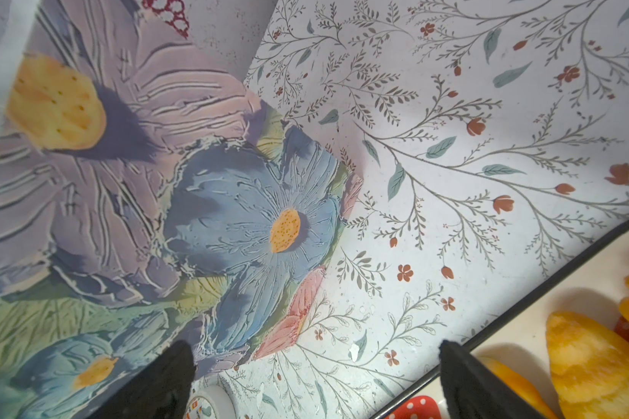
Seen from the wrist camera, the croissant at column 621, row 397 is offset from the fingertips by 0.17 m to the right.
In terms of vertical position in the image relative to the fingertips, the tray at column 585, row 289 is further up.
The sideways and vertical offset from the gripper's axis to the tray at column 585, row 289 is 0.19 m to the right and 0.04 m down.
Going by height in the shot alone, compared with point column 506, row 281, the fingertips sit lower.
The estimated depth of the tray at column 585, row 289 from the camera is 0.18 m.
